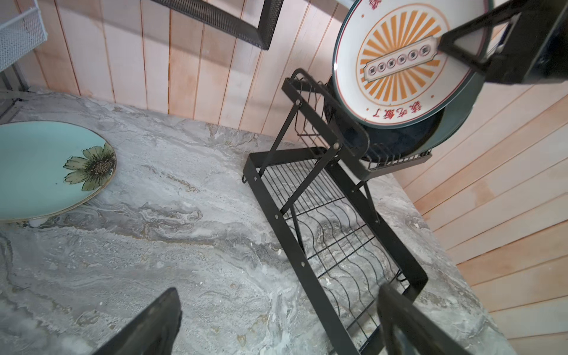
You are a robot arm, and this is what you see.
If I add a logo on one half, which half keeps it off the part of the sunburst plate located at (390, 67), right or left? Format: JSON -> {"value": "left"}
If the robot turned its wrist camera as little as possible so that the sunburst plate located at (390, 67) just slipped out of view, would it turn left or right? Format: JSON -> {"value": "left"}
